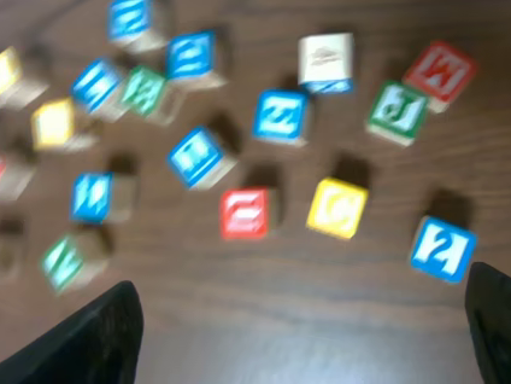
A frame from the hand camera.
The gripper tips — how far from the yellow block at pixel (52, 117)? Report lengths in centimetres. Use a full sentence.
The distance from the fingertips to the yellow block at pixel (52, 117) is 28.6 centimetres.

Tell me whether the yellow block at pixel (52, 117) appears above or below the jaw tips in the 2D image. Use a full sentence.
The yellow block at pixel (52, 117) appears above the jaw tips in the 2D image.

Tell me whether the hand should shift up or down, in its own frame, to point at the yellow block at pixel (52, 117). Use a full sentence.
In the gripper's frame, pointing straight at the yellow block at pixel (52, 117) requires the gripper to move down.

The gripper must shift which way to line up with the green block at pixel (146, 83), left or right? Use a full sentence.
Horizontally, the green block at pixel (146, 83) is offset from the gripper to the left.

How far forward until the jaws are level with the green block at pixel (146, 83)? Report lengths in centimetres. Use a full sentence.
Ignoring sideways offset, the green block at pixel (146, 83) is ahead of the fingertips along the tool axis by 20.9 centimetres.

